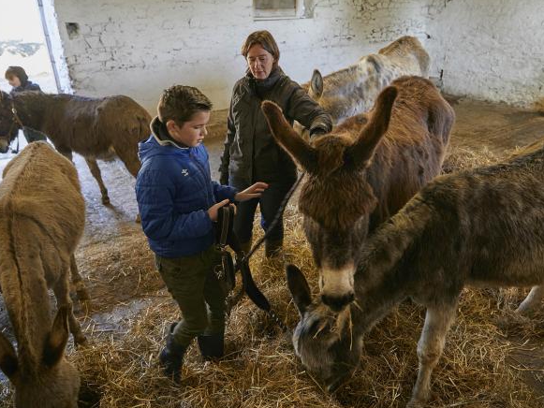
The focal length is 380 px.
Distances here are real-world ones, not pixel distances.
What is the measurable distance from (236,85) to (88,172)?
4685mm

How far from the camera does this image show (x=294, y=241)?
4.13 m

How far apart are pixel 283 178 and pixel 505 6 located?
9572 millimetres

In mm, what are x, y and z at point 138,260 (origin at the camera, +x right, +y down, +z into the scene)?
(-1502, 636, 4204)

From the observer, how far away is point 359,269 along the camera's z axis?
2232 millimetres

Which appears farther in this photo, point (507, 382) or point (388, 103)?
point (507, 382)

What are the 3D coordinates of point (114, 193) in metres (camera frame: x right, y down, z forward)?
(-2.46, -0.17, 5.87)

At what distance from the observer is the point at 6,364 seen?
196 centimetres

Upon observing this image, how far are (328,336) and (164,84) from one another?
6735mm

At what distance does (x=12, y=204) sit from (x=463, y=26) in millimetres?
11564

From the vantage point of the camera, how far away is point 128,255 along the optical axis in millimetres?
4299

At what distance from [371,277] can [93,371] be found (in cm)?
205

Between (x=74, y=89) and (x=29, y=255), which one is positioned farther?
(x=74, y=89)

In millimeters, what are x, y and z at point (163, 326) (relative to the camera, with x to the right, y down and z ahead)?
(-909, 1022, 3138)

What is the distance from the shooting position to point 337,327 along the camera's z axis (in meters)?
2.24

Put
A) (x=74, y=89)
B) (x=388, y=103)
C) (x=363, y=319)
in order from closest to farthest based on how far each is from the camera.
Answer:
1. (x=388, y=103)
2. (x=363, y=319)
3. (x=74, y=89)

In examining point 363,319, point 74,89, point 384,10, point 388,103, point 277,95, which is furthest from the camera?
point 384,10

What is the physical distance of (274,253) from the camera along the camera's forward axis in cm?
385

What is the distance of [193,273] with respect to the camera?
224 centimetres

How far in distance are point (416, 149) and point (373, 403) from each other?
73.5 inches

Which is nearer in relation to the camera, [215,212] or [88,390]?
[215,212]

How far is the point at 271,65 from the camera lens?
2.84 metres

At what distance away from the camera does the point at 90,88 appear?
272 inches
